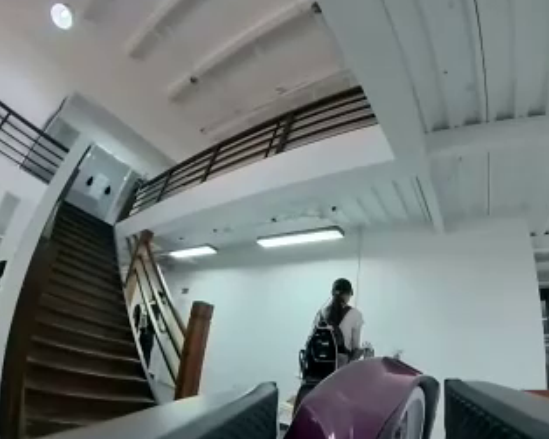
Give me the range from the camera to the surface at (243, 357). Answer in metres. Return JSON. -> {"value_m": 3.44}
Distance of the surface at (123, 278) from the lens in metres? Return JSON. -> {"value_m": 4.10}
Tell me the distance between the camera and the surface at (217, 188). Answer in metres. Return JSON. -> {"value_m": 3.23}
